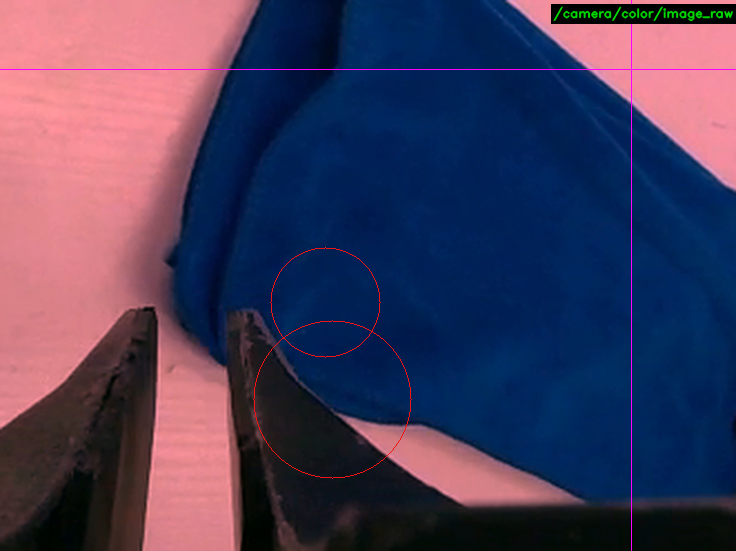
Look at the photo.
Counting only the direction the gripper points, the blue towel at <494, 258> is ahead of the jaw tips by 10.1 cm.
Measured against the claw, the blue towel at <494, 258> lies right.
